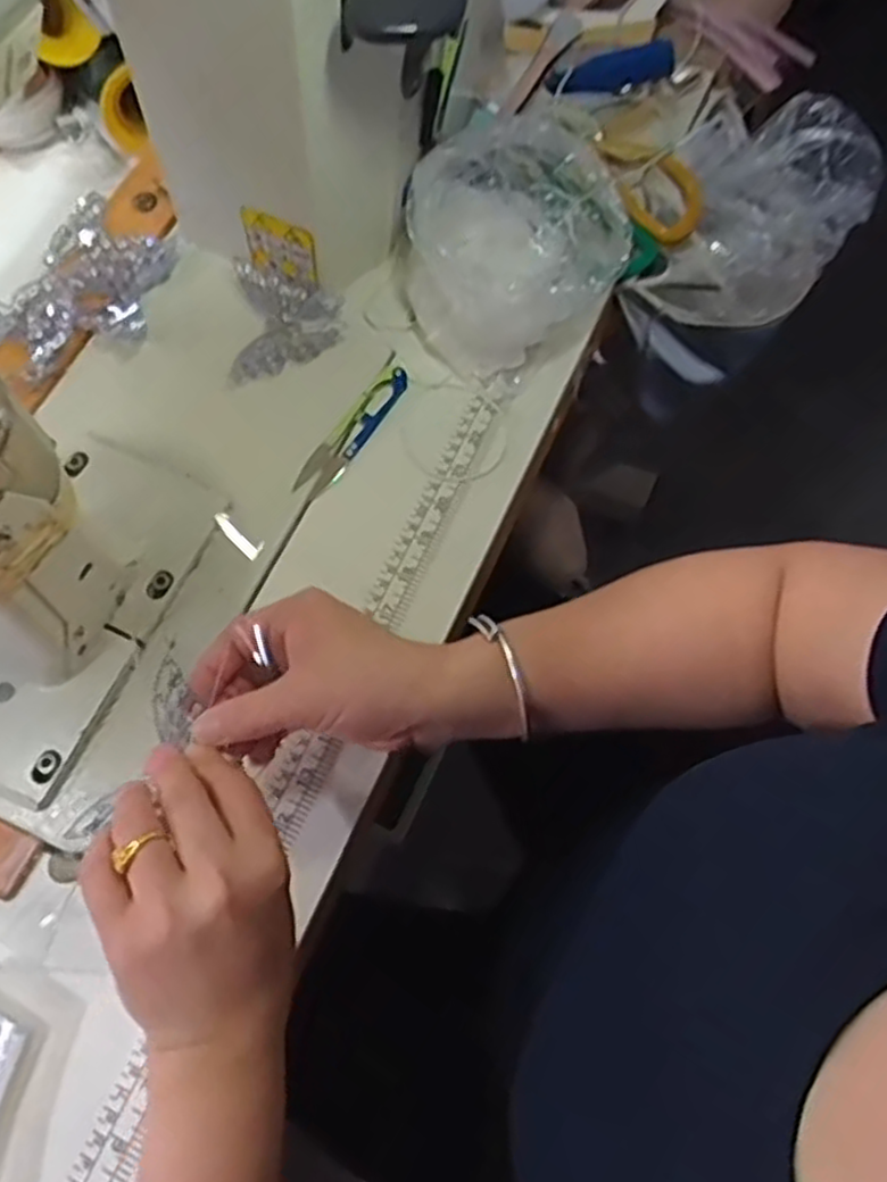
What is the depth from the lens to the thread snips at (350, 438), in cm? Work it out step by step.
Edge pixels: (396, 364), (295, 492)
Physical span across the line of sight ≈ 10.2 cm
Span in the image = sqrt((396 - 295)^2 + (492 - 364)^2) = 163 px
Focal length ≈ 840 px
Depth = focal length * physical span / span in the image = 840 * 10.2 / 163 = 52.6 cm
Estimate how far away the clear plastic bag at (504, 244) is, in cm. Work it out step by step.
Edge pixels: (516, 116), (516, 369)
Physical span across the line of sight ≈ 15.9 cm
Span in the image = 369 - 116 = 253 px
Depth = focal length * physical span / span in the image = 840 * 15.9 / 253 = 52.8 cm
